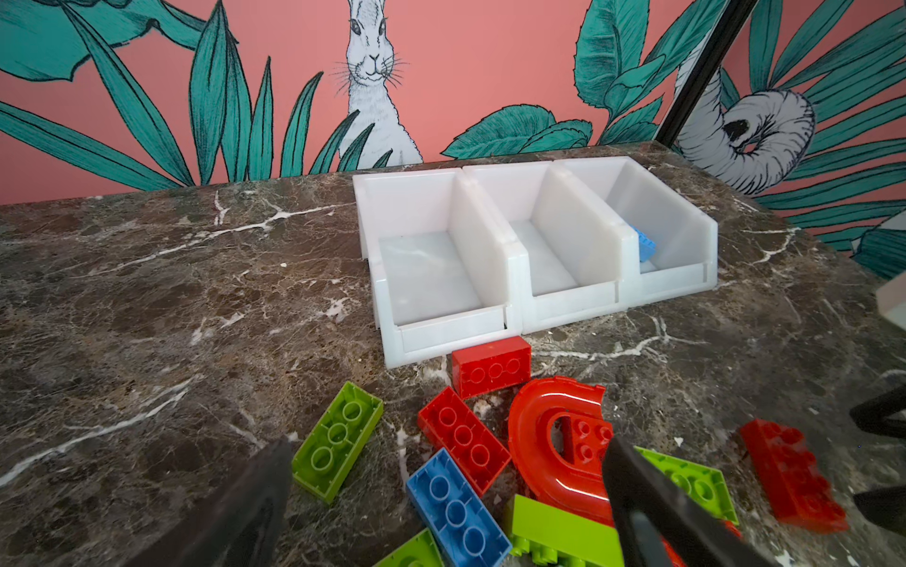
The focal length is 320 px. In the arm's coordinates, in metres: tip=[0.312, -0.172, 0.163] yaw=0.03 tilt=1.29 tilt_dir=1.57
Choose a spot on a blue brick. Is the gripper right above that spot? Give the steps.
Blue brick: pixel (451, 509)
Where the gripper would land: (416, 547)
Offset right in the picture ≈ 0.021 m
Offset up in the picture ≈ 0.016 m
Picture right, in the arm's axes = (cos(yaw), sin(yaw)) = (cos(0.03), sin(0.03)) = (1.000, 0.030)
Picture up, in the arm's axes = (-sin(yaw), cos(yaw)) = (-0.030, 1.000)
Move = offset right · picture right + offset up · picture up = 0.021 · (1.000, 0.030) + 0.016 · (-0.030, 1.000) = (0.021, 0.017) m
Target = tip + move = (0.312, -0.172) + (0.021, 0.017) = (0.333, -0.155) m
Distance to move = √(0.021² + 0.017²) = 0.027 m
Lined up (within 0.02 m)? 0.027 ≥ 0.02, so no
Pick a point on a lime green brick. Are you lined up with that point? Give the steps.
Lime green brick: pixel (325, 457)
Where the gripper would land: (416, 547)
Offset right in the picture ≈ -0.063 m
Offset up in the picture ≈ 0.044 m
Picture right, in the arm's axes = (cos(yaw), sin(yaw)) = (cos(0.03), sin(0.03)) = (1.000, 0.030)
Picture up, in the arm's axes = (-sin(yaw), cos(yaw)) = (-0.030, 1.000)
Move = offset right · picture right + offset up · picture up = -0.063 · (1.000, 0.030) + 0.044 · (-0.030, 1.000) = (-0.064, 0.042) m
Target = tip + move = (0.312, -0.172) + (-0.064, 0.042) = (0.248, -0.130) m
Distance to move = √((-0.064)² + 0.042²) = 0.077 m
Lined up (within 0.02 m)? 0.077 ≥ 0.02, so no
